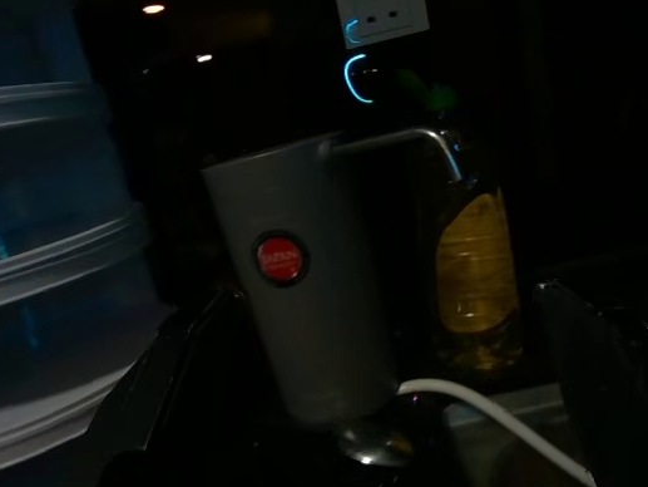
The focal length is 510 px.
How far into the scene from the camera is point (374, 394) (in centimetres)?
43.7

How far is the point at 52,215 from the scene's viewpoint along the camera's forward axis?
16.99 inches

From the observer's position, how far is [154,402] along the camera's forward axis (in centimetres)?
7.1

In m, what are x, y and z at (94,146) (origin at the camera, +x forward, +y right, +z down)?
(0.435, -0.194, -0.082)

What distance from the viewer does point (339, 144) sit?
37.6 centimetres

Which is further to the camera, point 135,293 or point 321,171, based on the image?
point 135,293

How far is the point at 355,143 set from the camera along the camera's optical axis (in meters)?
0.36

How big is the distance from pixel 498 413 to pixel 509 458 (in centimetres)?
3.5

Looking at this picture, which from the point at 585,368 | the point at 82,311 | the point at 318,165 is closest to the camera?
the point at 585,368

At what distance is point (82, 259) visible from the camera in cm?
33.7

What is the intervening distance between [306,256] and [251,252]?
4.4cm

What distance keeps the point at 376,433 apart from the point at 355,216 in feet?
0.57

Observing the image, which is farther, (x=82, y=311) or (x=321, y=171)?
(x=82, y=311)

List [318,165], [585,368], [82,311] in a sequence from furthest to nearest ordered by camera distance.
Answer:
[82,311] → [318,165] → [585,368]

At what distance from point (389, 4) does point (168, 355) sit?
452mm

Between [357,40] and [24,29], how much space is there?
268mm

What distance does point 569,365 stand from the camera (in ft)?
0.31

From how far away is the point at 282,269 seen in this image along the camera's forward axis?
1.300 ft

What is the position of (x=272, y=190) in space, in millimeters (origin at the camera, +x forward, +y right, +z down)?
(382, -38, -40)

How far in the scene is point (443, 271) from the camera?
47.4 cm

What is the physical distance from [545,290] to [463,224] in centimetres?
36.7

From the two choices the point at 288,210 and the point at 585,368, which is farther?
the point at 288,210

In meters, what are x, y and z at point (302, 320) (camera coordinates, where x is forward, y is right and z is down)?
(0.410, -0.016, 0.061)
